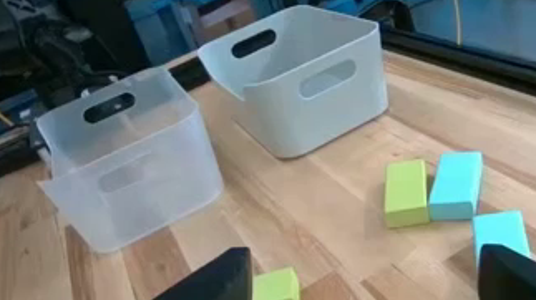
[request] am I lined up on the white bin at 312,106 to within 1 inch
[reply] no
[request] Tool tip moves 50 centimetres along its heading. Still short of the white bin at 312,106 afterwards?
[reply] no
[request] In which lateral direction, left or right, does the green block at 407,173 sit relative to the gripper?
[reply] right
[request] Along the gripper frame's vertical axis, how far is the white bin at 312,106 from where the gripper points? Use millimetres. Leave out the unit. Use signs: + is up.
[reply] -55
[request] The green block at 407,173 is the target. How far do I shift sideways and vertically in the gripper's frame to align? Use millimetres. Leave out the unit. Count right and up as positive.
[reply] 53, -84
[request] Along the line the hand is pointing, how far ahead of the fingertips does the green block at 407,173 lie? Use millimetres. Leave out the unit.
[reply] 281
